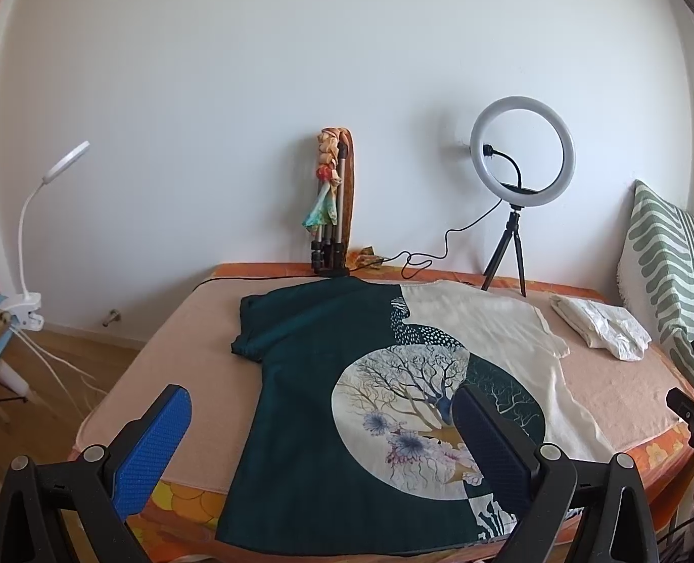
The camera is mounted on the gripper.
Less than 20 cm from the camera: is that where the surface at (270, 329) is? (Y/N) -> N
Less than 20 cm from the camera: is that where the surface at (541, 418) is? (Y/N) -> N
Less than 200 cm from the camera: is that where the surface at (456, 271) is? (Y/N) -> Y
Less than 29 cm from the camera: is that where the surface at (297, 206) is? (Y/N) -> N
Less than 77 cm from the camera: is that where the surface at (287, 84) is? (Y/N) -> Y
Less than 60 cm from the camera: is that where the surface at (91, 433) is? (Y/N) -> Y
